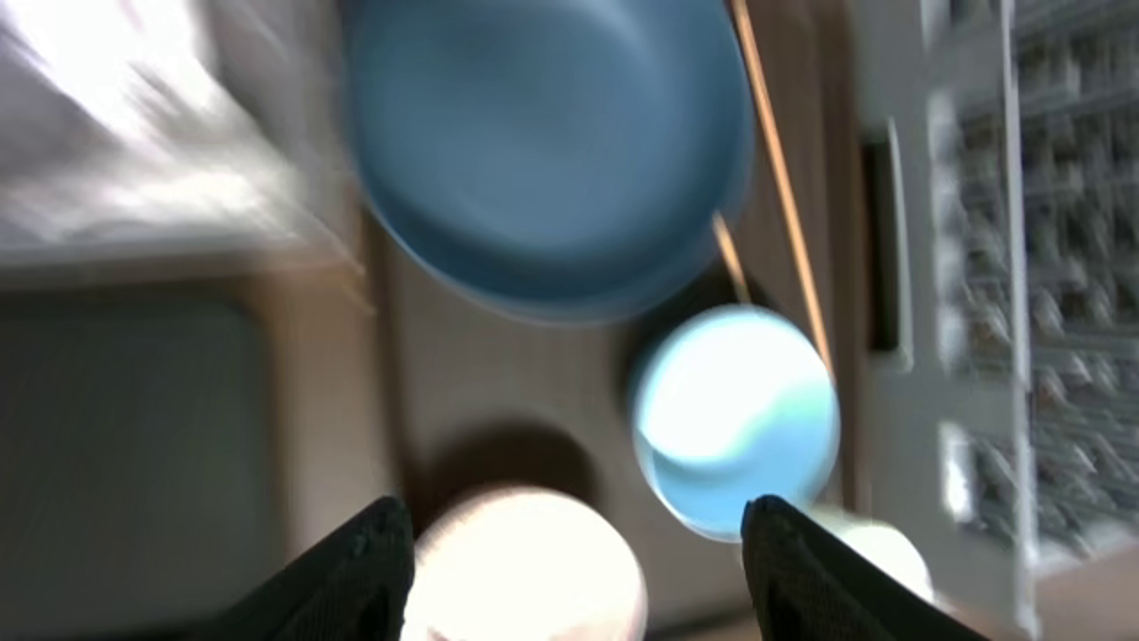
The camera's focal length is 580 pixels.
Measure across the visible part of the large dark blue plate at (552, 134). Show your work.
Physical span: about 19.1 cm
Opposite edges: (356, 160), (750, 160)
Apparent span = 750 - 356 = 394 px
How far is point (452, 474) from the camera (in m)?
0.314
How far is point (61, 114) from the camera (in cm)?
25.4
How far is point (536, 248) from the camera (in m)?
0.318
